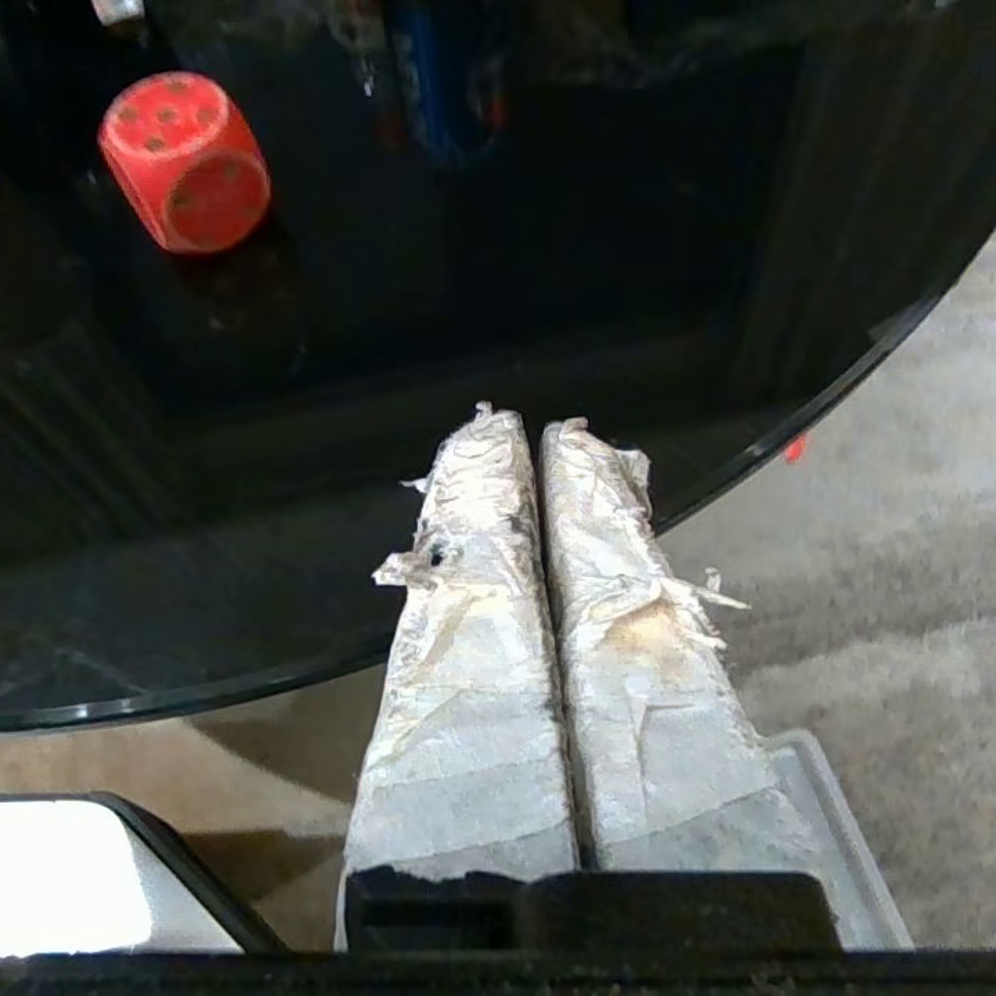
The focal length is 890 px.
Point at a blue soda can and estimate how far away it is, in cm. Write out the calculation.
Pixel: (466, 94)
Edge pixels: (400, 83), (502, 83)
Span in the image = 502 - 400 = 102 px
Actual span ≈ 4.6 cm
Depth = focal length × actual span / span in the image = 890 × 4.6 / 102 = 40.1 cm
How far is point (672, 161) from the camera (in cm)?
36.2
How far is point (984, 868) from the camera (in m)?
0.607
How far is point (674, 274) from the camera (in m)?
0.337
